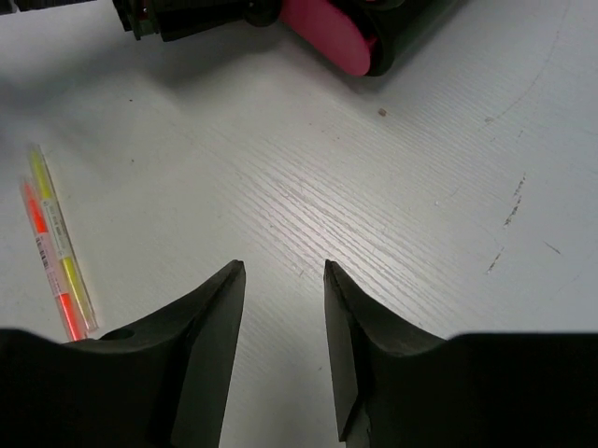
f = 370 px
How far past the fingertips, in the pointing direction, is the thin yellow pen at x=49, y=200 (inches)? 4.1 inches from the fingertips.
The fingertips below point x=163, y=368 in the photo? No.
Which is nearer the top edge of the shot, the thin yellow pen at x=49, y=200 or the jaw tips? The thin yellow pen at x=49, y=200 is closer to the top edge than the jaw tips.
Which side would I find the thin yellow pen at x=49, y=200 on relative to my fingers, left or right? Easy: left.
